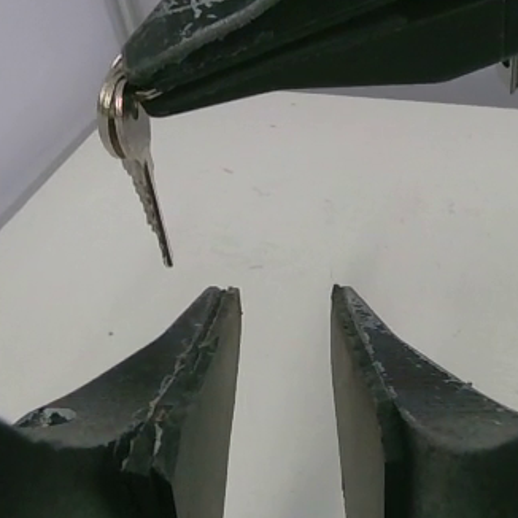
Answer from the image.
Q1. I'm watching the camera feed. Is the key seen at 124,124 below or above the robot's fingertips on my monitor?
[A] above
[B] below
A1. A

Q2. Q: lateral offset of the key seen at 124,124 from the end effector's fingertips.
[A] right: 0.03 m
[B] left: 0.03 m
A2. B

